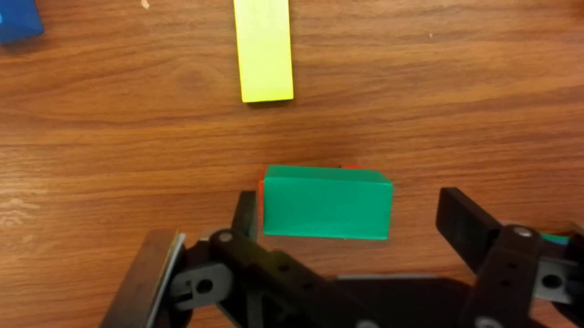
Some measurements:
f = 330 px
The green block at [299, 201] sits 6 in from the camera.
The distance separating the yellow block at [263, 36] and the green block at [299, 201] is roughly 4 in.
